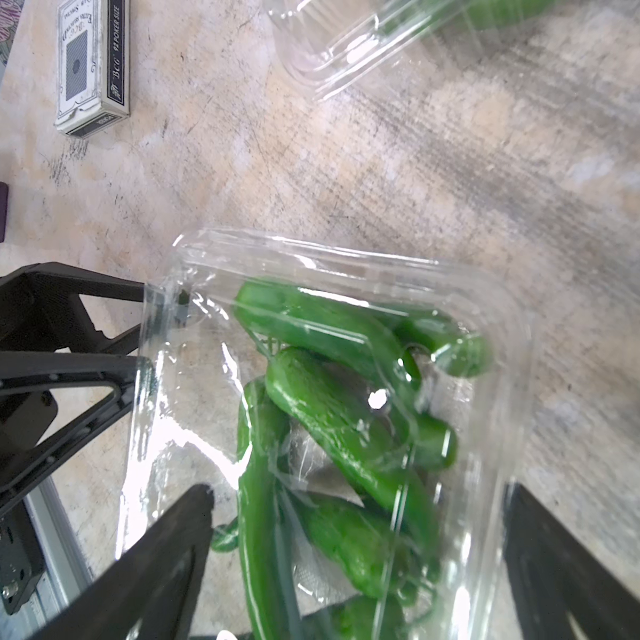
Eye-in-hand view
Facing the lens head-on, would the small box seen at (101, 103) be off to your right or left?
right
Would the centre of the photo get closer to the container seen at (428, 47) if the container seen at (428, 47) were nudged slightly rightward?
no
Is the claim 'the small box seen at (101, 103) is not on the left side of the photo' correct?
no
